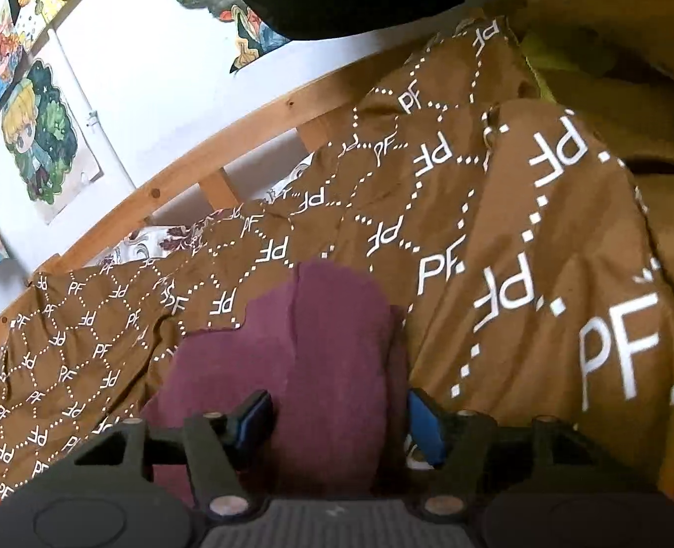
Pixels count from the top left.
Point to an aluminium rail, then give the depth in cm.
No aluminium rail in view, so I can't say.

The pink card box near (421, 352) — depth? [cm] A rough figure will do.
This image doesn't seem to have a pink card box in it.

